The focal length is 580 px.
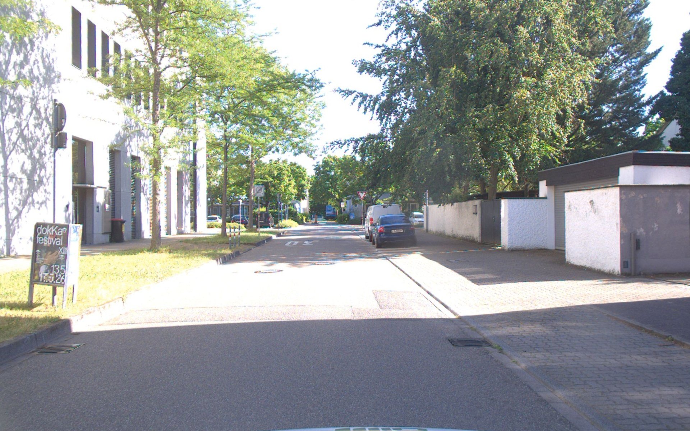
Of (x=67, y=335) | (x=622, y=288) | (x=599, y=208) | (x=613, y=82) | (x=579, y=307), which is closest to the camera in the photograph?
(x=67, y=335)

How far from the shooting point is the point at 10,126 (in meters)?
18.5

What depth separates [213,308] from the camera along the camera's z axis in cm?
958

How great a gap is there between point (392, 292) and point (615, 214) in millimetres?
5611

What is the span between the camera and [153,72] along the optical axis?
20831mm

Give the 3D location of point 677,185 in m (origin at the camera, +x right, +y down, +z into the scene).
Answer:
(7.27, -0.56, 12.90)

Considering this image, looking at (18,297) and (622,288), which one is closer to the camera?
(18,297)

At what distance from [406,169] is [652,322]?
54.0 ft

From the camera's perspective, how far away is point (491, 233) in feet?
78.0

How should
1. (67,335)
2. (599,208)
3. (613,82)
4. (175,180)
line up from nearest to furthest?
1. (67,335)
2. (599,208)
3. (613,82)
4. (175,180)

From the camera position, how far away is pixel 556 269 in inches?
561

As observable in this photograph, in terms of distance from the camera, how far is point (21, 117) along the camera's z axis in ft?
62.9

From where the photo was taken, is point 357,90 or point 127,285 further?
point 357,90

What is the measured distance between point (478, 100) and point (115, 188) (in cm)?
1766

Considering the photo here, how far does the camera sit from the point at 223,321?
27.8ft

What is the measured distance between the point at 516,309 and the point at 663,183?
28.1 ft

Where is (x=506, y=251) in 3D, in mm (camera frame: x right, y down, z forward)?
(5520, 1354, 20565)

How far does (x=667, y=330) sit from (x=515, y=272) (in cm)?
671

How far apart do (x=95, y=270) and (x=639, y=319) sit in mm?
11417

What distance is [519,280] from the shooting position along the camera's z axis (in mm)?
12462

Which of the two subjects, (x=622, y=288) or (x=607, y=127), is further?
(x=607, y=127)

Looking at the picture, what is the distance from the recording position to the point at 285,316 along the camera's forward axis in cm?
873

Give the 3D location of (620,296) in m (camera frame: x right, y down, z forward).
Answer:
(4.53, 1.36, 9.77)
